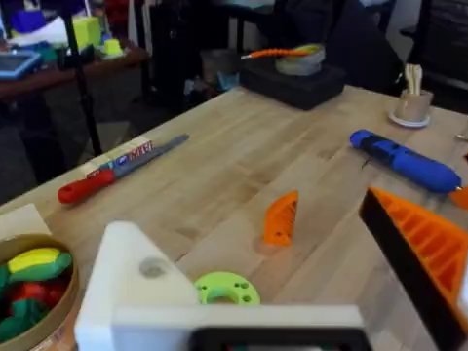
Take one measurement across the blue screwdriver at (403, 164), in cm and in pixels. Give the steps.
Actual size ≈ 4.4 cm
Endpoints: (399, 173), (411, 150)
Size in pixels = √((411 − 399)² + (173 − 150)²) = 26 px
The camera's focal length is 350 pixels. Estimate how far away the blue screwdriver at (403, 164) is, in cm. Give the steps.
Depth = focal length × actual size ÷ size in pixels = 350 × 4.4 ÷ 26 = 59.2 cm
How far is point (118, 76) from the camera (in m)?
3.41
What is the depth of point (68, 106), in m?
2.87
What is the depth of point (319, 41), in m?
1.57
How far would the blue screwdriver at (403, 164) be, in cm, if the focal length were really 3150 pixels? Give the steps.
Depth = focal length × actual size ÷ size in pixels = 3150 × 4.4 ÷ 26 = 533.1 cm
